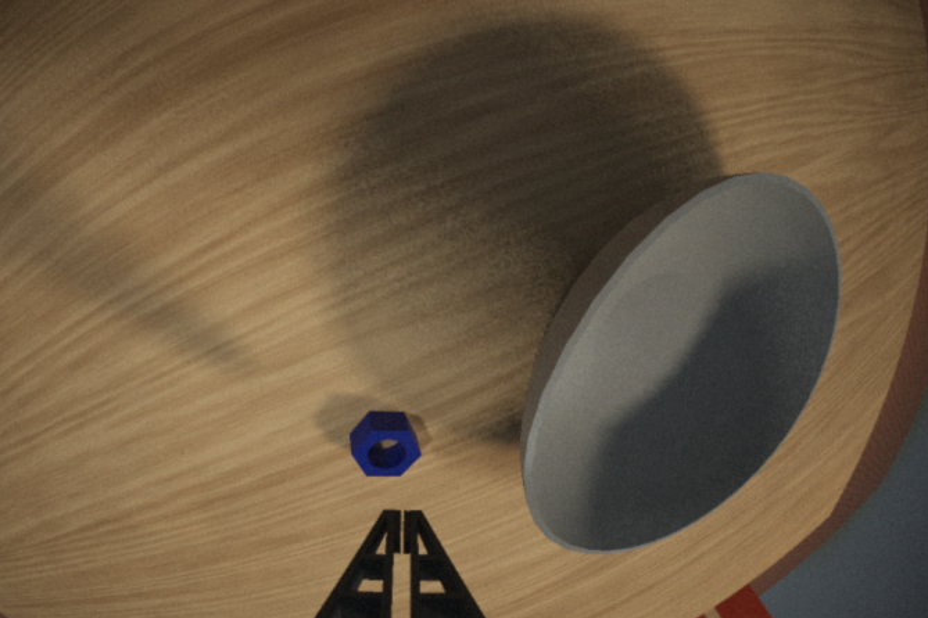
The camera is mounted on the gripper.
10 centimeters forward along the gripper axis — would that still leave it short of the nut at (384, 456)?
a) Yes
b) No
b)
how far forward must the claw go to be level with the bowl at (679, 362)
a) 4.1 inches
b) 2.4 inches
b)
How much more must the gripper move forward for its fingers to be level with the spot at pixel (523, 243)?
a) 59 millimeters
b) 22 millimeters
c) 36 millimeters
c)
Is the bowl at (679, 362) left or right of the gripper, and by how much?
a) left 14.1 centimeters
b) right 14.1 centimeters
b)
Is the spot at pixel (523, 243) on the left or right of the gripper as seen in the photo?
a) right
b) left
a)
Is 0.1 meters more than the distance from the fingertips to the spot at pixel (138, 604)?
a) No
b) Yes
a)
